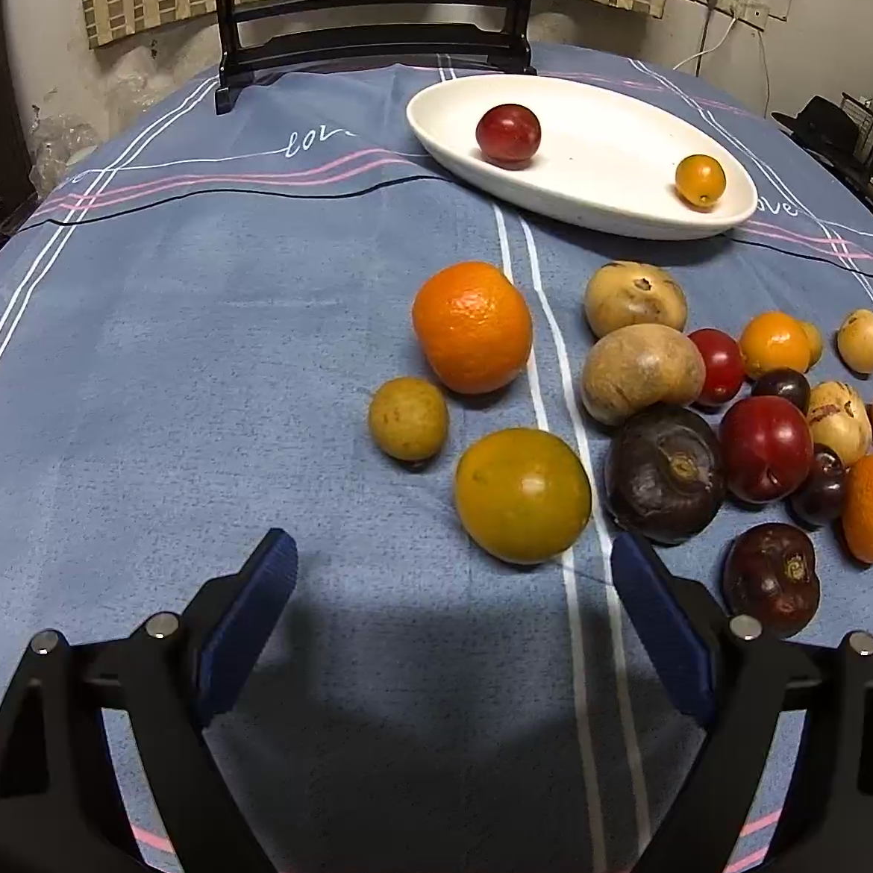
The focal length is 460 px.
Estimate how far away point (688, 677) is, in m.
0.065
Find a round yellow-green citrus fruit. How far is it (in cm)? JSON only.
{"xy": [521, 495], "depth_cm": 11.2}
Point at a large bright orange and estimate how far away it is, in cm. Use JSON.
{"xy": [471, 325], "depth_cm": 14.2}
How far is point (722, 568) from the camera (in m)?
0.134
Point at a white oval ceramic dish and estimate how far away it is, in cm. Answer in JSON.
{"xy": [602, 182], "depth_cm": 27.1}
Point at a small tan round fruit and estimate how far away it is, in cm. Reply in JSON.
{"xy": [408, 418], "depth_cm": 13.7}
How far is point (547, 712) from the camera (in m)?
0.106
